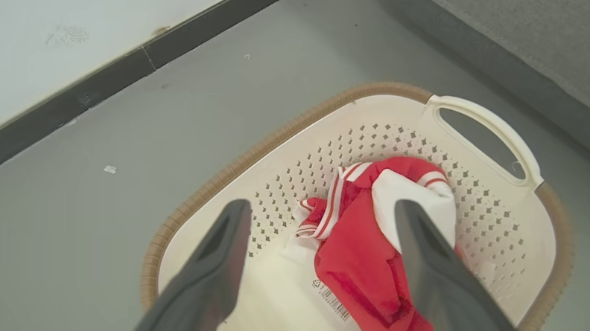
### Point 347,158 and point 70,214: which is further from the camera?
point 70,214

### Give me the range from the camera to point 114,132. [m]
0.498

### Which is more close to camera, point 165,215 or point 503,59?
point 503,59

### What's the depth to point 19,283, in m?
0.412

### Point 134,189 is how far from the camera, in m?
0.457

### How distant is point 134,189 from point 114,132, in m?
0.094

